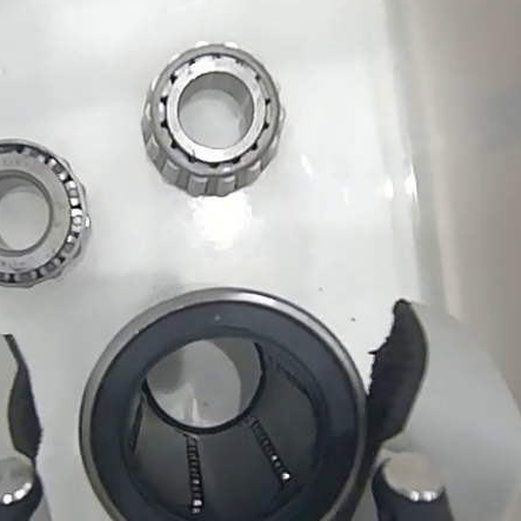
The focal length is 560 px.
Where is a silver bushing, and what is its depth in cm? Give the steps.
Pixel: (212, 121)
Endpoints: (212, 44), (212, 194)
Size in pixels = 194 - 44 = 150 px
Physical size ≈ 3.8 cm
Depth = focal length × physical size / size in pixels = 560 × 3.8 / 150 = 14.2 cm
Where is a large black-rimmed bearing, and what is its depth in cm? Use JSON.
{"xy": [13, 204], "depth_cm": 15.3}
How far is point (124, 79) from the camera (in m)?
0.157
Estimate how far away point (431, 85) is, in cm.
14.9
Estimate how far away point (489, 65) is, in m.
0.122
